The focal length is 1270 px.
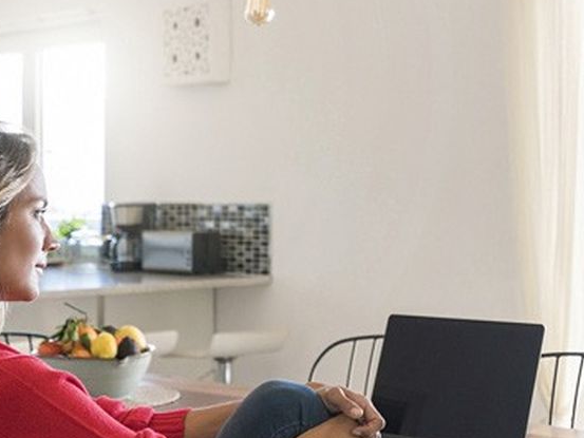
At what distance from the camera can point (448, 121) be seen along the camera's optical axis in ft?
14.5

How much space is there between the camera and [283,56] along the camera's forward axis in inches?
198

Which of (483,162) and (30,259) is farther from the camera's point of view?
(483,162)

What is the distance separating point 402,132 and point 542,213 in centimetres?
79

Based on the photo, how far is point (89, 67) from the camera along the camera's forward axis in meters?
6.08

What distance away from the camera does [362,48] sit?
4.71m

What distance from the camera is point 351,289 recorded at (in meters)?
4.78

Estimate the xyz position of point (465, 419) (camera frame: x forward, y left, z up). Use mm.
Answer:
(2084, -285, -330)

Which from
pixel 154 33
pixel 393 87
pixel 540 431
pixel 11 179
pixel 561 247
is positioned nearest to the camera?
pixel 11 179

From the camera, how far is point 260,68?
5.12 m

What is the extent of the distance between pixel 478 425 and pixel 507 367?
0.35 ft

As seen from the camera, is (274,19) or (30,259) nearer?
(30,259)

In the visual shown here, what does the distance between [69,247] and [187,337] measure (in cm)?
118

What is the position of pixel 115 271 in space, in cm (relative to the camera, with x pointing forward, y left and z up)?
(533, 71, -21)

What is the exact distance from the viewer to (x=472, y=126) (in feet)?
14.2

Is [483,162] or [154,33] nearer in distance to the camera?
[483,162]

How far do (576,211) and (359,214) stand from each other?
3.50 feet

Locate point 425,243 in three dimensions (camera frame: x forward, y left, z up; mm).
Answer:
(4507, -472, -87)

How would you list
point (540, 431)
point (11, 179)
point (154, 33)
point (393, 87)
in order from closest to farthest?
point (11, 179) → point (540, 431) → point (393, 87) → point (154, 33)

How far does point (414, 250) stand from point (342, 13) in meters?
0.95

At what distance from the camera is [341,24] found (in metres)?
4.79

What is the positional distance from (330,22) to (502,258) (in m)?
1.20

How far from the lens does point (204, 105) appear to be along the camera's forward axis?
538cm
